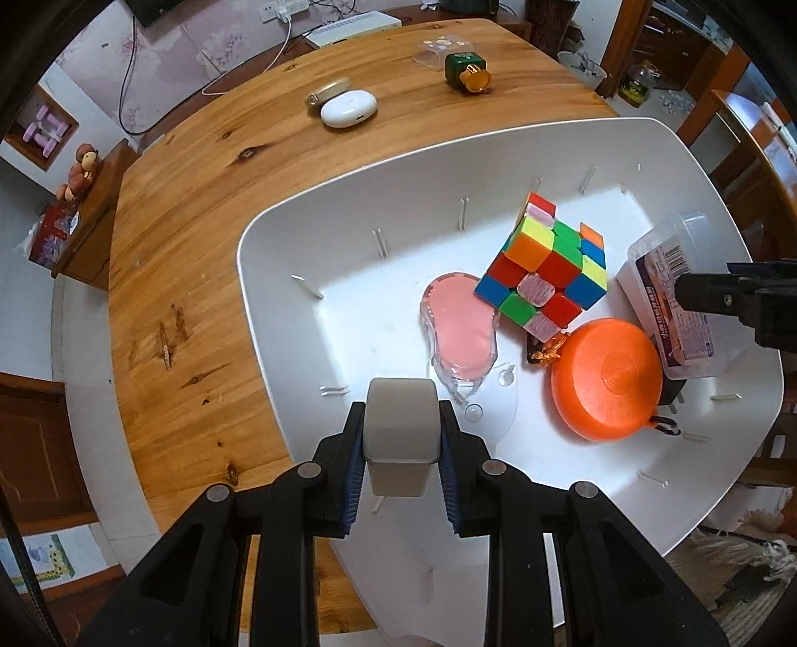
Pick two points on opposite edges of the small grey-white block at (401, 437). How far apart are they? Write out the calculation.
Real span ≈ 2.5 cm
Opposite edges: (362, 437), (440, 437)
Span in the image = 440 - 362 = 78 px
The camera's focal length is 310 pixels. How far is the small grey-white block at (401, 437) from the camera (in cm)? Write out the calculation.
Distance from the camera = focal length · real span / span in the image = 310 · 2.5 / 78 = 9.9 cm
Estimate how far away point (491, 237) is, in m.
0.201
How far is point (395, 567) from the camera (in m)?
0.132
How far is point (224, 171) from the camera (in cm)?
24.4
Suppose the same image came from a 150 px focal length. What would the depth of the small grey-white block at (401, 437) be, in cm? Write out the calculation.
Distance from the camera = focal length · real span / span in the image = 150 · 2.5 / 78 = 4.8 cm
